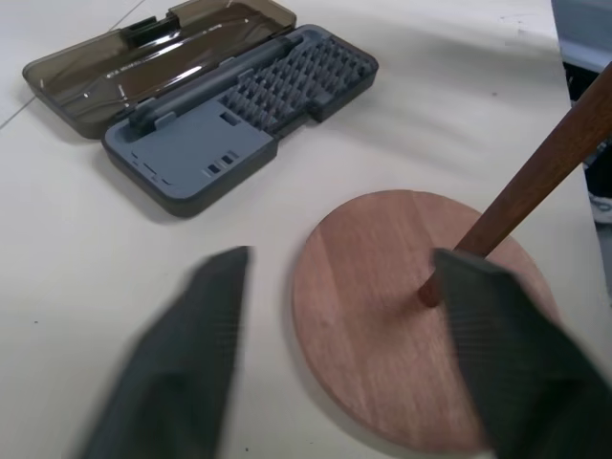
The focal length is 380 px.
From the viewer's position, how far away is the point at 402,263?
0.680 ft

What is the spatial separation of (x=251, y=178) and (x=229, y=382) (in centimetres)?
17.7

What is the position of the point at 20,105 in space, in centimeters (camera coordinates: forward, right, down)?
(26.1, -20.2, -8.8)

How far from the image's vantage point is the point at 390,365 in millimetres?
175

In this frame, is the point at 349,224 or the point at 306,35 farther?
the point at 306,35

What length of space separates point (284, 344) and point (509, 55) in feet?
1.20

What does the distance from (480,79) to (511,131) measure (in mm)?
69

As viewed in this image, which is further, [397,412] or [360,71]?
[360,71]

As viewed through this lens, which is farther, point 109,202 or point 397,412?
point 109,202

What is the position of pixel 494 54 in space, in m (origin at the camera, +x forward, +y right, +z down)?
(0.370, 0.187, -0.176)

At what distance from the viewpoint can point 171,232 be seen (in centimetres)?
21.8

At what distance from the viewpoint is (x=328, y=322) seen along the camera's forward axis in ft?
0.60

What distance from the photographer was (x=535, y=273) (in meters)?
0.22

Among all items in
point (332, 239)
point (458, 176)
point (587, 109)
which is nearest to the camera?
point (587, 109)

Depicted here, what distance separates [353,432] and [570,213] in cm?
21.3

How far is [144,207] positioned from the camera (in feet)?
0.74

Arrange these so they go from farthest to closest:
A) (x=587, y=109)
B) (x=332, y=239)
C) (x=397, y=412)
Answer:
(x=332, y=239)
(x=397, y=412)
(x=587, y=109)

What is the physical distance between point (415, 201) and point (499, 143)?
11.2cm

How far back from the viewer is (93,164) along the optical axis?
0.24 metres

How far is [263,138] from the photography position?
244 mm

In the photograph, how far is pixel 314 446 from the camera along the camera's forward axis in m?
0.17

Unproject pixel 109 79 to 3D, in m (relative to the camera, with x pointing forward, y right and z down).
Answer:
(0.272, -0.144, -0.111)

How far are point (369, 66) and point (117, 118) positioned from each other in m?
0.19
